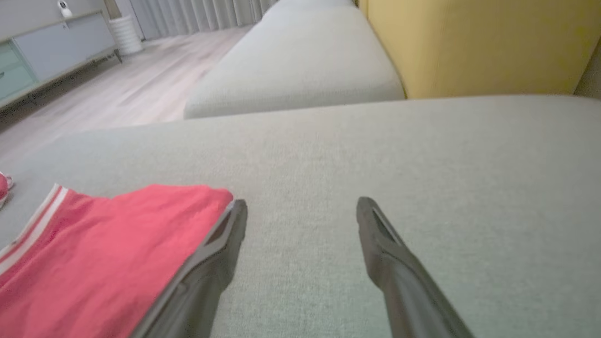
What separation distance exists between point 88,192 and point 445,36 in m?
0.631

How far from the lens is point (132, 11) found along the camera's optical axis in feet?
11.567

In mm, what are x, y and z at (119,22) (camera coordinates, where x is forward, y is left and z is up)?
(2884, 1914, 1544)

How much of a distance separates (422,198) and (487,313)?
110mm

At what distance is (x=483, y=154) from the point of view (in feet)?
1.005

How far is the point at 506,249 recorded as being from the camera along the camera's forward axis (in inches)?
8.42

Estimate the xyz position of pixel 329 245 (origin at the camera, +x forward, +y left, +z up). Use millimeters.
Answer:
(236, -25, -68)

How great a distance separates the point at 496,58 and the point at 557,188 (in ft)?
1.142

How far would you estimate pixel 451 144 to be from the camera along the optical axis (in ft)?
1.078

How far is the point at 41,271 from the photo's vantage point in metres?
0.223

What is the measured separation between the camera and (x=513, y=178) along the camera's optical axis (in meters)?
0.271

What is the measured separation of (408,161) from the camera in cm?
31.0

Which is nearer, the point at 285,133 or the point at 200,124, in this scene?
the point at 285,133

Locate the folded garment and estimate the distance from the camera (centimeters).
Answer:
[93, 263], 22.2 centimeters

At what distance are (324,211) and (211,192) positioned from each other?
0.112 metres

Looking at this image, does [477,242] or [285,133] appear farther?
[285,133]

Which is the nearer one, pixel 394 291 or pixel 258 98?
pixel 394 291

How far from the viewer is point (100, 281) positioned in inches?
8.20
